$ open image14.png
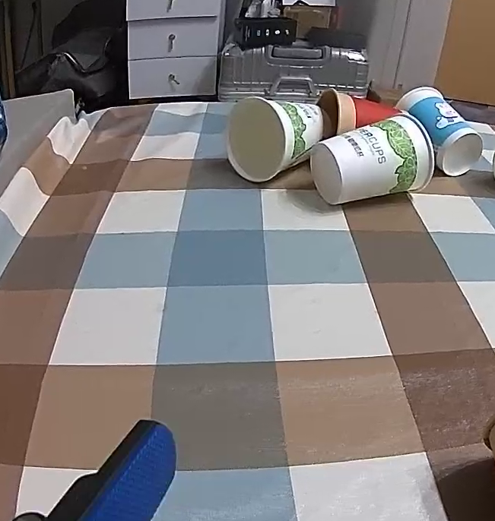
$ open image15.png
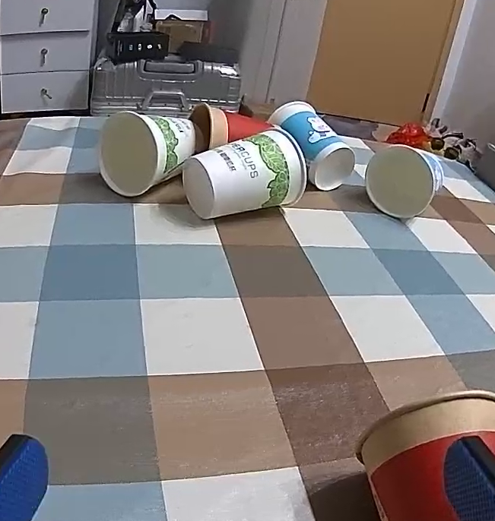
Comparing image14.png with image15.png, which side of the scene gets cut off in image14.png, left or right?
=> Right.
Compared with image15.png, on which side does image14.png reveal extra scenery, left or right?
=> Left.
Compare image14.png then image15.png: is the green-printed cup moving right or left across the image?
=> Left.
